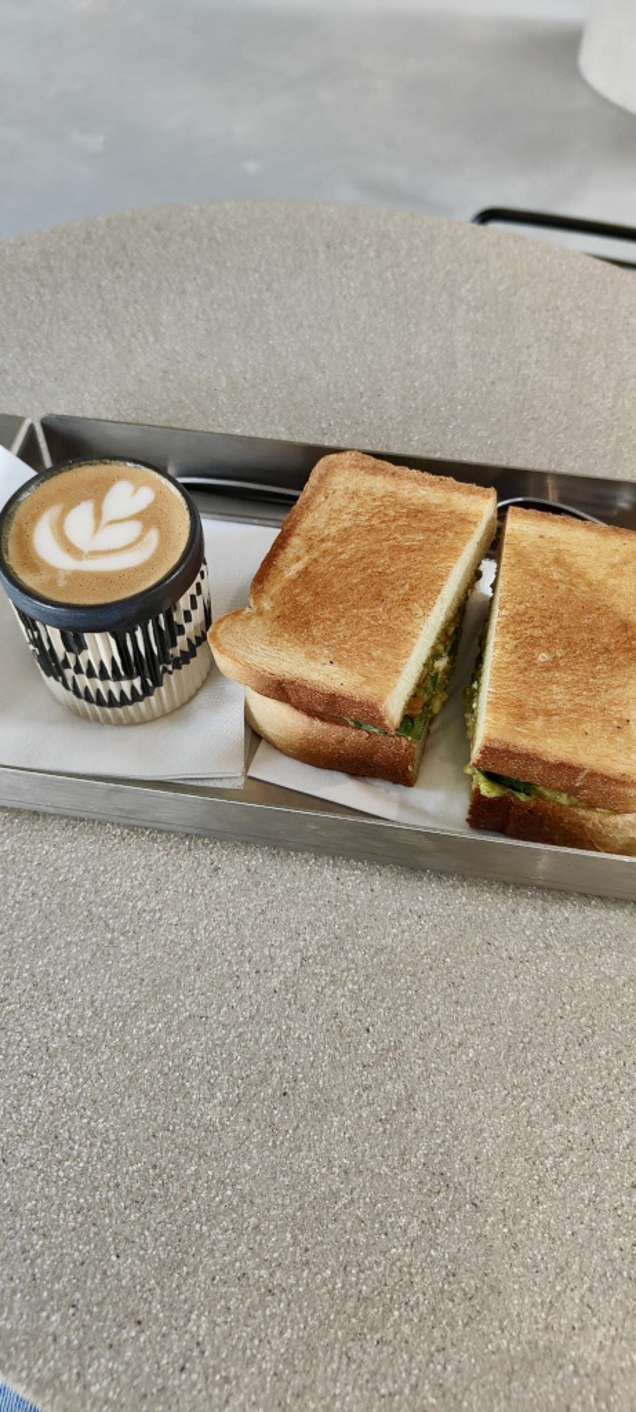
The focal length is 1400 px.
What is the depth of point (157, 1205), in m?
0.459
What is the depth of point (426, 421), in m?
0.686
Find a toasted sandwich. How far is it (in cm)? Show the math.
Position in the image: (359, 615)
Edges: (302, 760), (413, 472)
Apparent size = sqrt((413 - 302)^2 + (760 - 472)^2) = 309 px
Actual size ≈ 12.3 cm
Distance = focal length * actual size / apparent size = 1400 * 12.3 / 309 = 55.7 cm
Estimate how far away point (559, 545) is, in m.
0.580
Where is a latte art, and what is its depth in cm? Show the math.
Position in the image: (98, 532)
Edges: (36, 548), (153, 526)
Apparent size = sqrt((153 - 36)^2 + (548 - 526)^2) = 119 px
Actual size ≈ 4.5 cm
Distance = focal length * actual size / apparent size = 1400 * 4.5 / 119 = 52.9 cm
